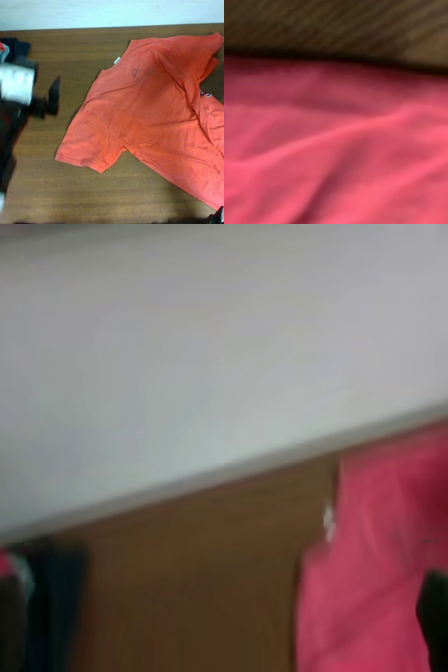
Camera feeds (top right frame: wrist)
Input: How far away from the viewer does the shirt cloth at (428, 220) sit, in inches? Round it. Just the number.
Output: 7
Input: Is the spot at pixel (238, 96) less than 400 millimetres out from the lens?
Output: Yes.
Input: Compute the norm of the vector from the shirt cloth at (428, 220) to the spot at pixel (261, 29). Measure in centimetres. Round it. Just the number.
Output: 10
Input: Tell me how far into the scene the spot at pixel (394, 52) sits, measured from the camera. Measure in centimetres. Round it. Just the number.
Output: 16
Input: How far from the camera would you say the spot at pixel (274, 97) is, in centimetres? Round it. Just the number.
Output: 17
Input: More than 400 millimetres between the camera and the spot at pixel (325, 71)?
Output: No.
